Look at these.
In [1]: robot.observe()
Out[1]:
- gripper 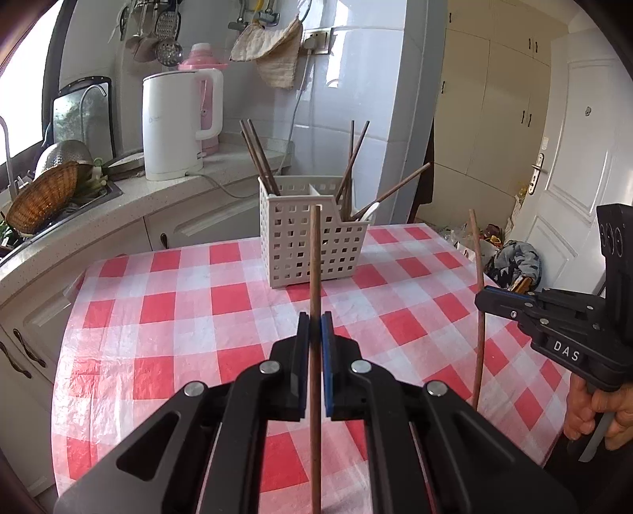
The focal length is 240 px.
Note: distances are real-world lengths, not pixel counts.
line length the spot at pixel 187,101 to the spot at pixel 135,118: 16 inches
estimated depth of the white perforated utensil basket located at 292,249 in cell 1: 13 inches
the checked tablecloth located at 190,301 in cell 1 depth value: 12 inches
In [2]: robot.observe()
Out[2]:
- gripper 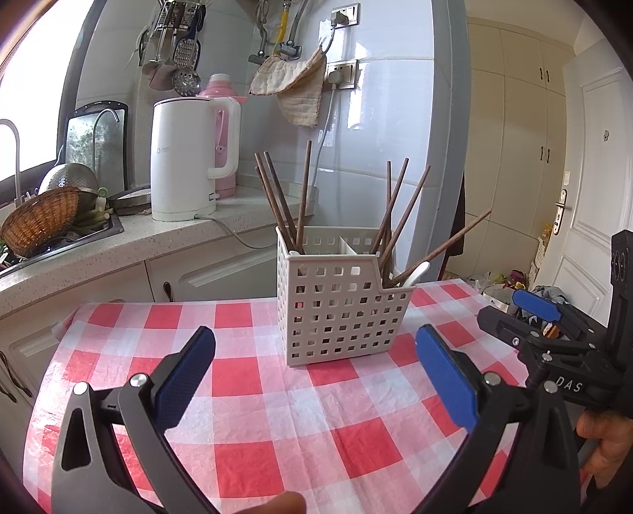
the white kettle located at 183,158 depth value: 15 inches
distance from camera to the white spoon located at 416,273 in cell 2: 10 inches
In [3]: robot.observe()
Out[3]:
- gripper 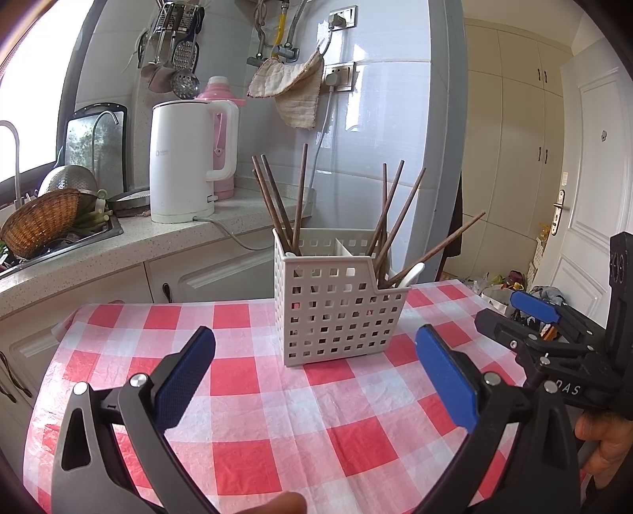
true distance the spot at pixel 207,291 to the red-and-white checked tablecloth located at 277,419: 15 inches
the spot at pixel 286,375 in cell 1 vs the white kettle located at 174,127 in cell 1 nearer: the spot at pixel 286,375 in cell 1
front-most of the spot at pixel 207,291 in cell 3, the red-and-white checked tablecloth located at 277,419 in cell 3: the red-and-white checked tablecloth located at 277,419 in cell 3
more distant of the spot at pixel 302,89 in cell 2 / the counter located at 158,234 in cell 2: the spot at pixel 302,89 in cell 2
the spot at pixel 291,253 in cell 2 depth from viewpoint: 8 inches
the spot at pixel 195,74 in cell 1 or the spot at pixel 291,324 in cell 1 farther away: the spot at pixel 195,74 in cell 1
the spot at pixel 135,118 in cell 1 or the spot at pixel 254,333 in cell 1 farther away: the spot at pixel 135,118 in cell 1
